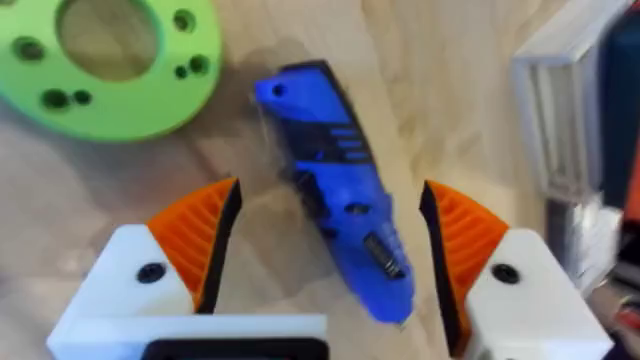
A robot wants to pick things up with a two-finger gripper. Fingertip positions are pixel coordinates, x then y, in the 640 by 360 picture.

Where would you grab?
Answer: [[311, 264], [371, 146]]

